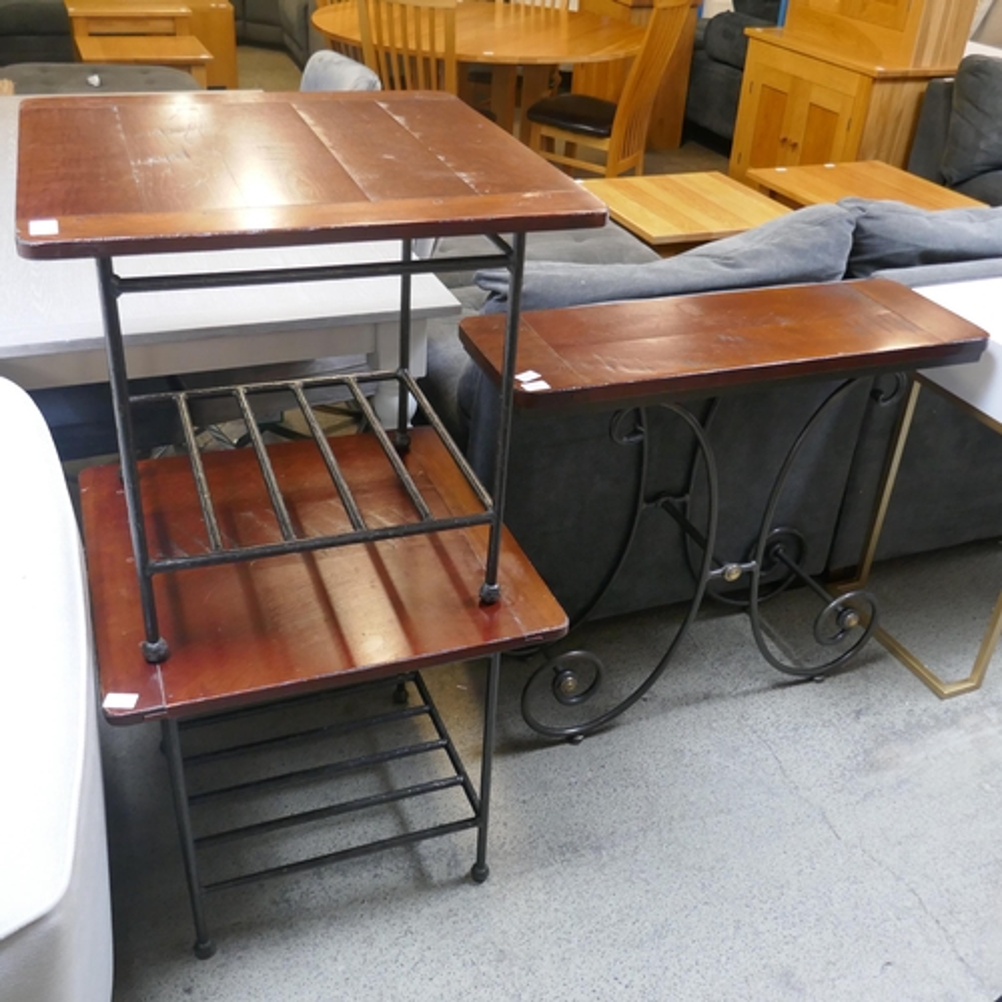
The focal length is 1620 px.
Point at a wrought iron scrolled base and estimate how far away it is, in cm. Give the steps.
Pixel: (574, 662)
Edges: (566, 738), (694, 417)
Size in the image = √((694 − 566)² + (738 − 417)²) = 346 px
True size ≈ 62.0 cm
Distance from the camera = focal length × true size / size in the image = 1620 × 62.0 / 346 = 290.3 cm
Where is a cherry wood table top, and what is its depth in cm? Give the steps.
Pixel: (273, 173)
Edges: (21, 173), (602, 205)
Size in the image = √((602 − 21)² + (205 − 173)²) = 582 px
True size ≈ 73.6 cm
Distance from the camera = focal length × true size / size in the image = 1620 × 73.6 / 582 = 204.9 cm
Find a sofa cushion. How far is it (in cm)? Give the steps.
Pixel: (696, 269)
Edges: (487, 301), (848, 241)
Size in the image = √((848 − 487)² + (301 − 241)²) = 366 px
True size ≈ 67.9 cm
Distance from the camera = focal length × true size / size in the image = 1620 × 67.9 / 366 = 300.5 cm
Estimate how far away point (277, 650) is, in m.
2.294
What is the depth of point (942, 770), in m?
2.984
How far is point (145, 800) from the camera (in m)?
2.799
